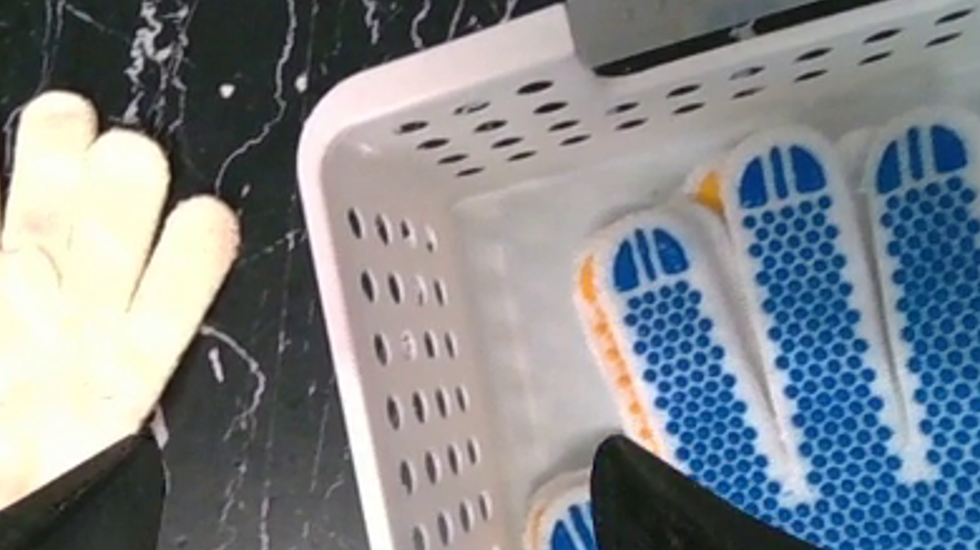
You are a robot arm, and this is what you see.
Operator: Which way should I slide the picture under the crop box to centre the blue-dotted glove seen at <925, 418>, left or right?
Robot: Left.
Operator: Suppose a robot drags the blue-dotted glove seen at <925, 418> a little to the right. Relative to the image, is that away from the centre or toward the centre?
Robot: Away from the centre.
